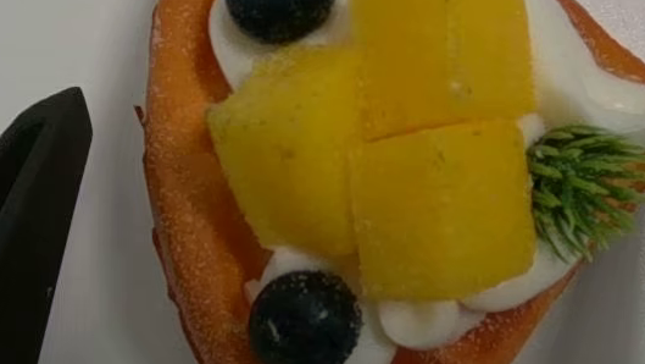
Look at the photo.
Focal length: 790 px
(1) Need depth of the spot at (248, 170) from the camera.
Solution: Around 0.088 m
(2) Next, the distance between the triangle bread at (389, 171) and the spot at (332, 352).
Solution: Around 0.022 m
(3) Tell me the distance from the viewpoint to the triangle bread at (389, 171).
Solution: Around 0.083 m
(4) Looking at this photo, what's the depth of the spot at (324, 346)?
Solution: Around 0.089 m
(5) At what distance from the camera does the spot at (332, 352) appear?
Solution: Around 0.089 m
